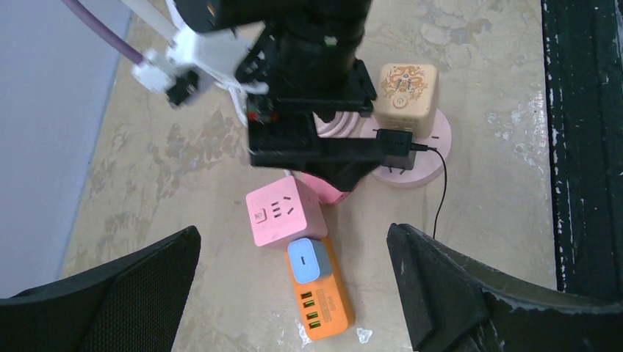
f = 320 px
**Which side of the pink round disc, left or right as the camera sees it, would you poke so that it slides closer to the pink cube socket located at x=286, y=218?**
Right.

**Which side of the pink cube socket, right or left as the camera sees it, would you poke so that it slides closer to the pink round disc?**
Left.

